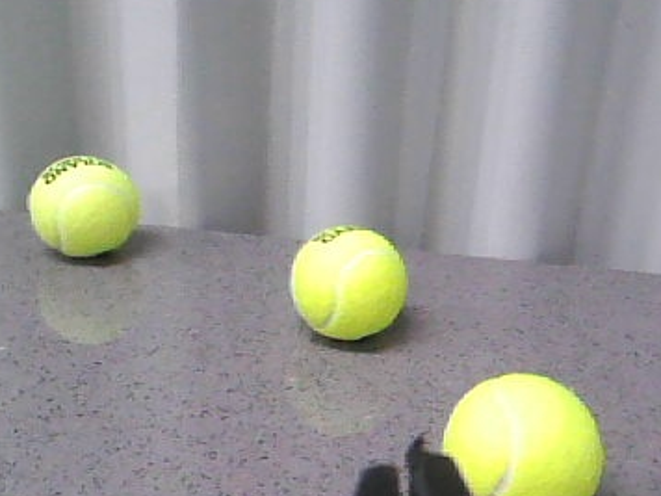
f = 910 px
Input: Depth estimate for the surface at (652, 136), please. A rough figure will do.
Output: About 0.65 meters from the camera.
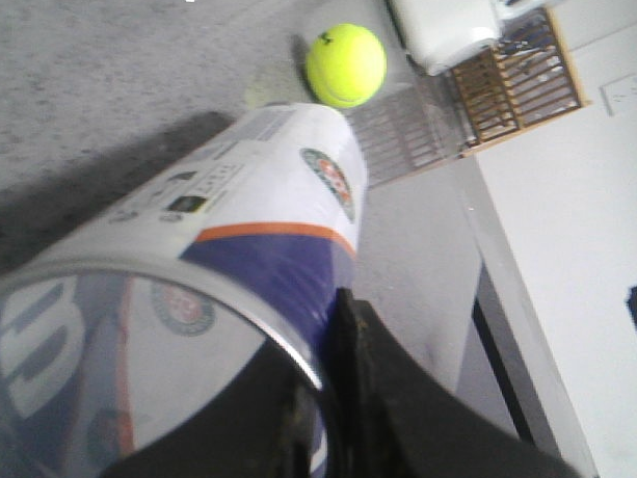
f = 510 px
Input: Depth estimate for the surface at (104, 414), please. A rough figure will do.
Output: About 0.13 meters from the camera.
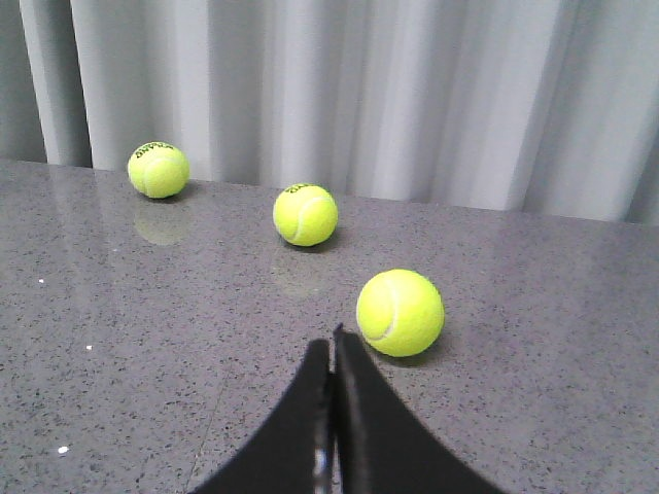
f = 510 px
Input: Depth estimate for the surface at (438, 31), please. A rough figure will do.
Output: About 0.59 meters from the camera.
